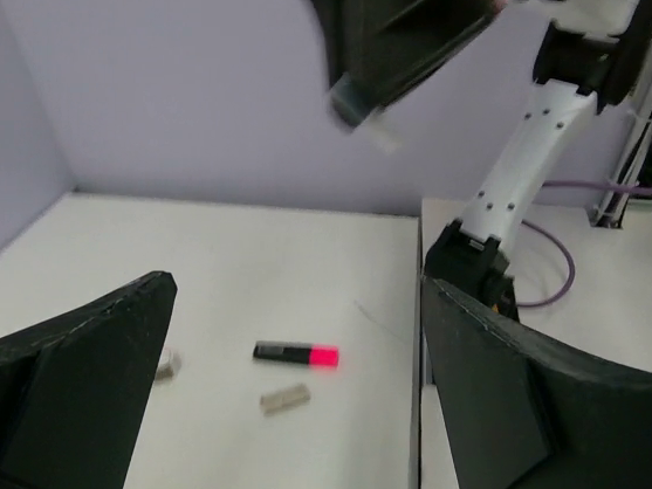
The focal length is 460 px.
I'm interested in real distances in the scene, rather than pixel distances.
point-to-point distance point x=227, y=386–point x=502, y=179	0.396 m
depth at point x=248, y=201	0.895 m
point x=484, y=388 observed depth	0.098 m
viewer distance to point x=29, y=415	0.077 m
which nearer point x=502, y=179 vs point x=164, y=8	point x=502, y=179
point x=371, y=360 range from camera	0.573 m
